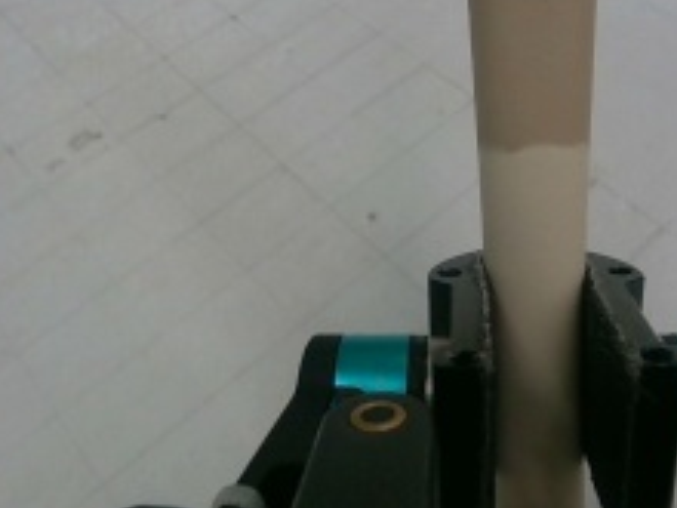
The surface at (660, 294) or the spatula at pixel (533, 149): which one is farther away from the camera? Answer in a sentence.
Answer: Between the surface at (660, 294) and the spatula at pixel (533, 149), the more distant from the lens is the surface at (660, 294).
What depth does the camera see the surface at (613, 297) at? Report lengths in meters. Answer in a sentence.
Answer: From the lens, the surface at (613, 297) is about 0.080 m away.
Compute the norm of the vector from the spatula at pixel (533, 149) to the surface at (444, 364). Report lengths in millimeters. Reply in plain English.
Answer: Straight-line distance, the spatula at pixel (533, 149) to the surface at (444, 364): 27 mm.
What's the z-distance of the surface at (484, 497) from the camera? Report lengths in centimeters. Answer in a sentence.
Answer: The camera is separated from the surface at (484, 497) by 7.3 cm.
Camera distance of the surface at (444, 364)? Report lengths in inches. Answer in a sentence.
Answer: In camera coordinates, the surface at (444, 364) has a depth of 2.9 in.
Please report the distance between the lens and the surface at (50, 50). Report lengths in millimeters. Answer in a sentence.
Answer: The camera sees the surface at (50, 50) at a depth of 215 mm.
